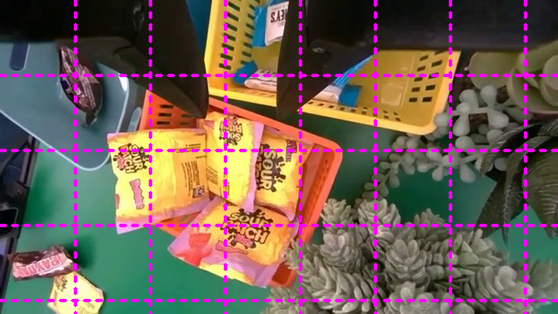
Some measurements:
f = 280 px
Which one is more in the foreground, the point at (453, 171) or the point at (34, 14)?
the point at (34, 14)
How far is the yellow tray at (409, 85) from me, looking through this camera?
20.5cm
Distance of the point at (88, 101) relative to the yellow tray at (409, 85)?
28.6cm
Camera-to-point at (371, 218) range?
14.1cm
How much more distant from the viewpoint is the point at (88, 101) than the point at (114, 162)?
6.7cm
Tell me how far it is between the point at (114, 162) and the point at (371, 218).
17.8cm
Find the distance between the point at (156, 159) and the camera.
21.8cm
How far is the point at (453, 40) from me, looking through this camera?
3.5cm
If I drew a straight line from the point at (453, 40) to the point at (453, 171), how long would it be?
20.6cm
